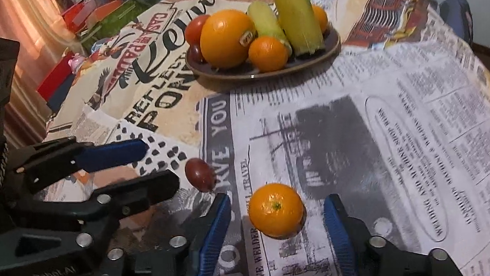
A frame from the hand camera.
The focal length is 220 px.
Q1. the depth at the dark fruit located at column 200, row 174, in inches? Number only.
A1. 6.0

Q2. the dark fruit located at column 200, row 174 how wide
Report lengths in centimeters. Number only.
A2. 1.9

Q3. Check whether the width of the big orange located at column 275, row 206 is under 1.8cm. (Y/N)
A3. N

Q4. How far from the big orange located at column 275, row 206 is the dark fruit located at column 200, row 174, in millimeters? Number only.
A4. 63

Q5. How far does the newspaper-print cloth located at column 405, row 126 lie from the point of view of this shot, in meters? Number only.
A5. 0.162

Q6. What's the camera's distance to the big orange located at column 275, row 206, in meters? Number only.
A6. 0.121

